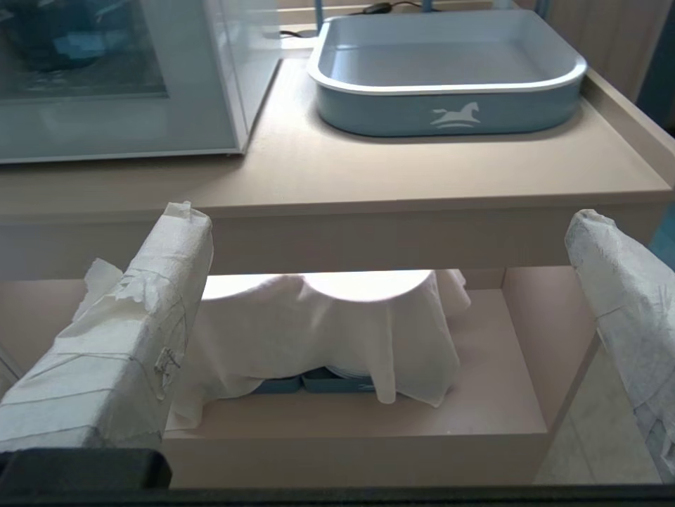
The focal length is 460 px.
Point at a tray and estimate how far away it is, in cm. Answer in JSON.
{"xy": [450, 72], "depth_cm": 69.1}
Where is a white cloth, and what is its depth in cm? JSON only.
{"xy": [284, 324], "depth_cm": 73.7}
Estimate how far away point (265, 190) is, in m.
0.472
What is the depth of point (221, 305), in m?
0.718
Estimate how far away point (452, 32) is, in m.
0.771
